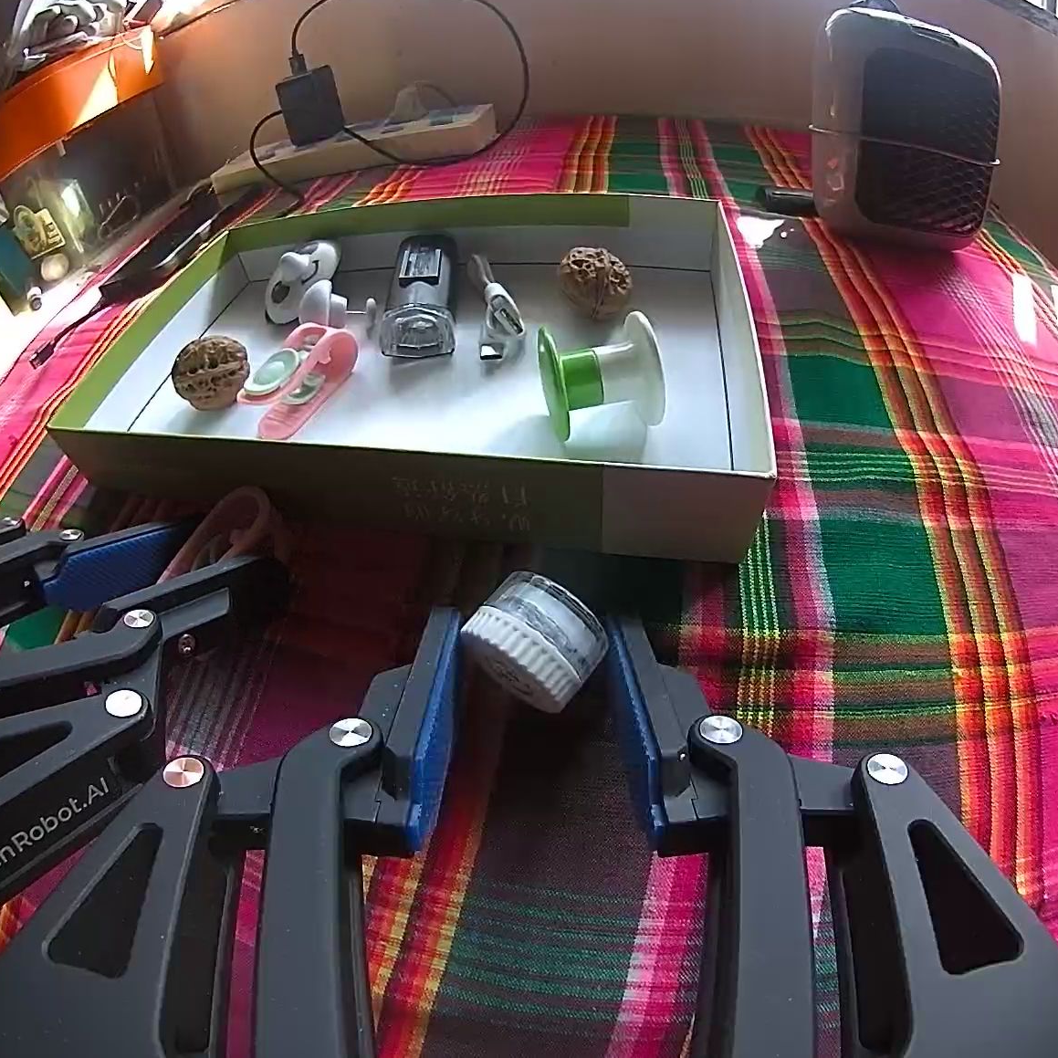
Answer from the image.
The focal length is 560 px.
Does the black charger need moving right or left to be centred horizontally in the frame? right
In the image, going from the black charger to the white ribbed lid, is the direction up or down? down
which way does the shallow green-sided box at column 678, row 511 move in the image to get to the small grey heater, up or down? up
